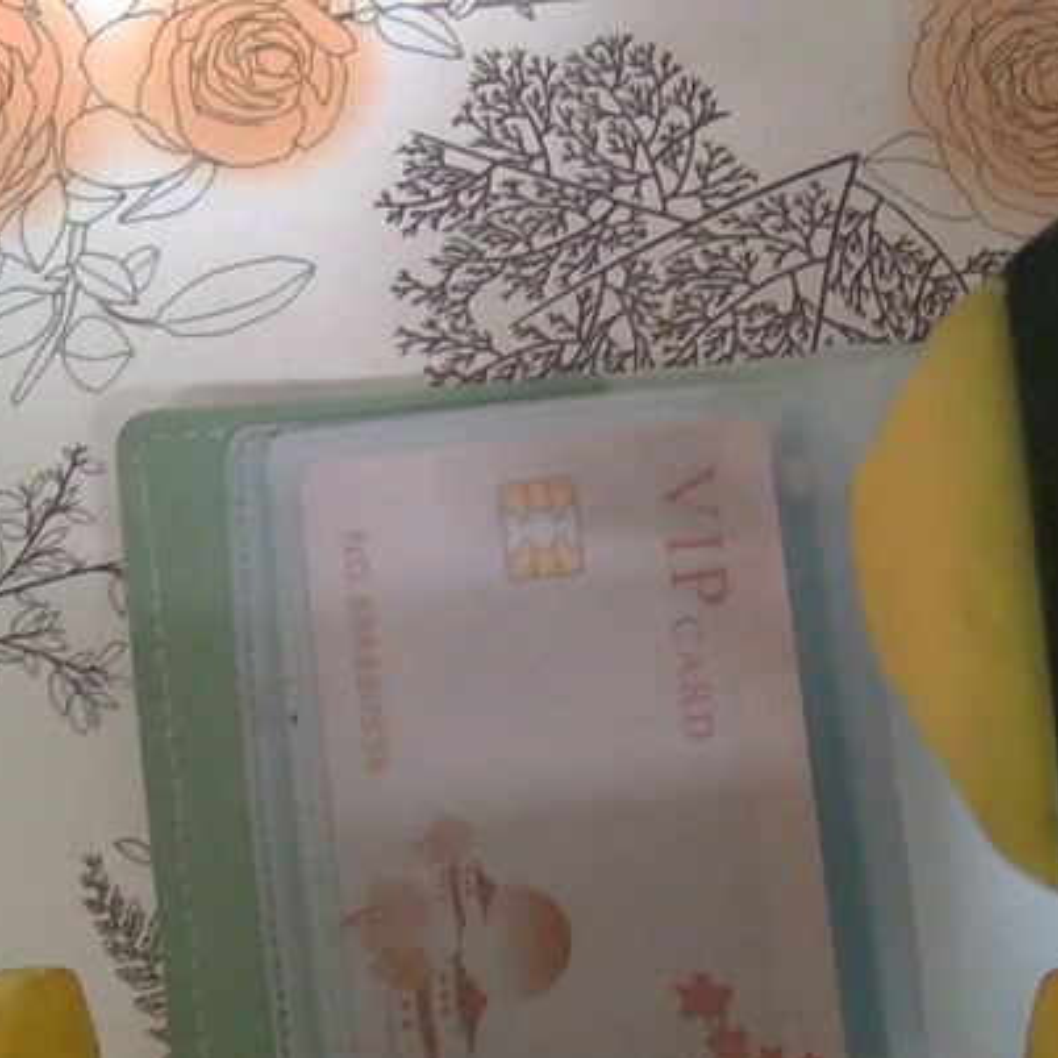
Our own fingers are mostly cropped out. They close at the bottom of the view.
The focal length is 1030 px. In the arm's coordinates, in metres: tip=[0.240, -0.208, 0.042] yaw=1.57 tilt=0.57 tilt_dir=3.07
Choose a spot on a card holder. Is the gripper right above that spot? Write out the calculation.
Card holder: at (190, 843)
Spot straight below the gripper: (590, 959)
Offset right in the image ≈ -0.048 m
Offset up in the image ≈ 0.013 m
Image right, in the arm's axes = (cos(yaw), sin(yaw)) = (cos(1.57), sin(1.57)) = (0.001, 1.000)
Image up, in the arm's axes = (-sin(yaw), cos(yaw)) = (-1.000, 0.001)
Move = offset right × image right + offset up × image up = -0.048 × (0.001, 1.000) + 0.013 × (-1.000, 0.001) = (-0.013, -0.048) m
Goal = tip + move = (0.240, -0.208) + (-0.013, -0.048) = (0.227, -0.256) m
Distance to move = √((-0.013)² + (-0.048)²) = 0.050 m
Lined up (within 0.02 m)? 0.050 ≥ 0.02, so no
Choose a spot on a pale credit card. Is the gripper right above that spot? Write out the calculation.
Pale credit card: at (572, 817)
Spot straight below the gripper: (590, 959)
Offset right in the image ≈ -0.002 m
Offset up in the image ≈ 0.016 m
Image right, in the arm's axes = (cos(yaw), sin(yaw)) = (cos(1.57), sin(1.57)) = (0.001, 1.000)
Image up, in the arm's axes = (-sin(yaw), cos(yaw)) = (-1.000, 0.001)
Move = offset right × image right + offset up × image up = -0.002 × (0.001, 1.000) + 0.016 × (-1.000, 0.001) = (-0.016, -0.002) m
Goal = tip + move = (0.240, -0.208) + (-0.016, -0.002) = (0.224, -0.210) m
Distance to move = √((-0.016)² + (-0.002)²) = 0.016 m
Lined up (within 0.02 m)? 0.016 < 0.02, so yes
